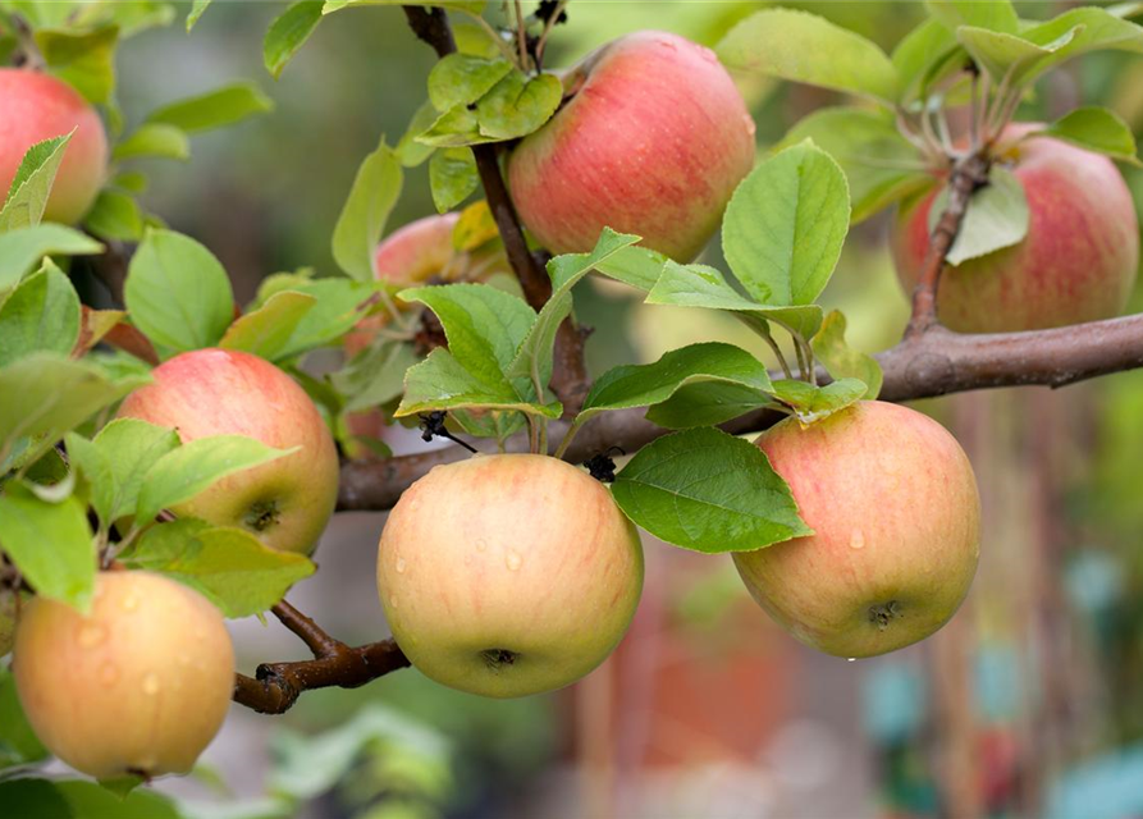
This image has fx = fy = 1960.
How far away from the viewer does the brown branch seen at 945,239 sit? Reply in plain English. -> Measured from the camera, the brown branch seen at 945,239 is 25.7 inches away.
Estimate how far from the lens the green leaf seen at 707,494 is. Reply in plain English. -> Relative to the camera, the green leaf seen at 707,494 sits at a depth of 20.3 inches.
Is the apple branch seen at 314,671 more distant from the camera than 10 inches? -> Yes.
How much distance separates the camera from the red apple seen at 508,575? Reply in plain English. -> The distance between the lens and the red apple seen at 508,575 is 19.5 inches.
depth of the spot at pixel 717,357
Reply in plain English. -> From the lens, the spot at pixel 717,357 is about 20.1 inches away.
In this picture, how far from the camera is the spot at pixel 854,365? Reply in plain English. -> The spot at pixel 854,365 is at a depth of 21.9 inches.
